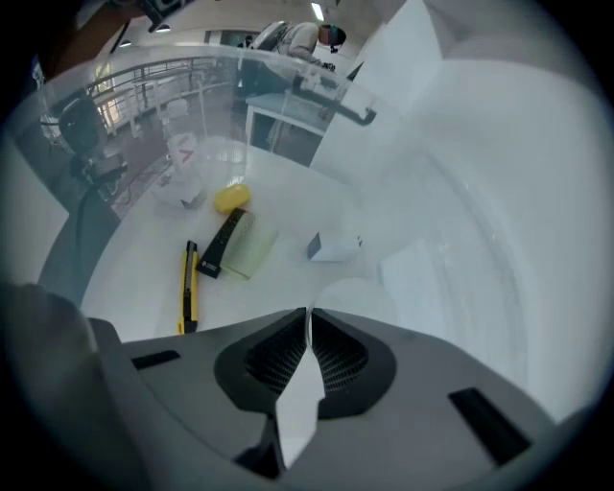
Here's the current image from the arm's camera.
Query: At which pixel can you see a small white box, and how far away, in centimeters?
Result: (330, 248), 27.5 cm
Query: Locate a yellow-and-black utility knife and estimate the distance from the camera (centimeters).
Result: (191, 287), 19.0 cm
